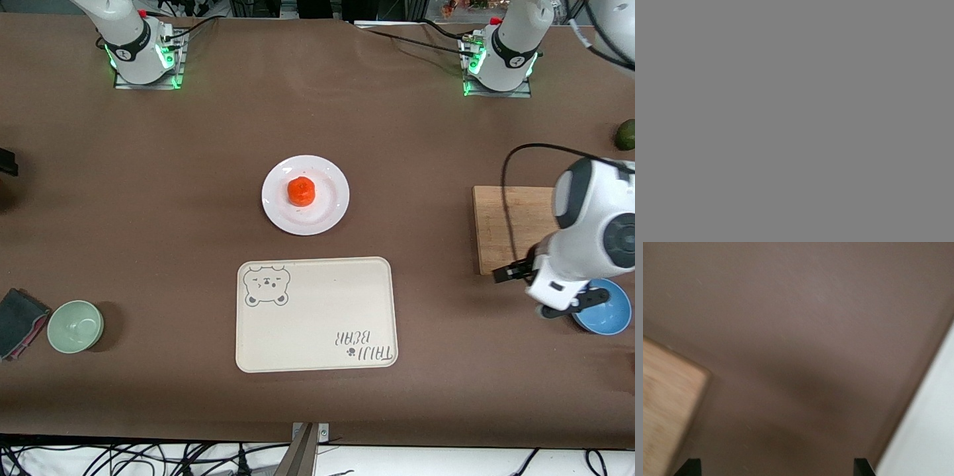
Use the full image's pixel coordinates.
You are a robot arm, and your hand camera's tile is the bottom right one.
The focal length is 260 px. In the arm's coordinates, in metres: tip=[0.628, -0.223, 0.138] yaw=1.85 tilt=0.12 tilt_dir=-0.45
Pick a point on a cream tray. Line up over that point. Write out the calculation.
Cream tray: at (951, 423)
Spot straight below the gripper: (795, 396)
Error right in the image ≈ 0.182 m
Error up in the image ≈ -0.032 m
Image right, in the arm's axes = (cos(yaw), sin(yaw)) = (cos(1.85), sin(1.85)) = (-0.276, 0.961)
Image up, in the arm's axes = (-sin(yaw), cos(yaw)) = (-0.961, -0.276)
Move = error right × image right + error up × image up = 0.182 × (-0.276, 0.961) + (-0.032) × (-0.961, -0.276) = (-0.019, 0.184) m
New position = tip + move = (0.628, -0.223) + (-0.019, 0.184) = (0.609, -0.039) m
Distance to move = √((-0.019)² + 0.184²) = 0.185 m
Lined up before moving (within 0.02 m)? 0.185 ≥ 0.02, so no
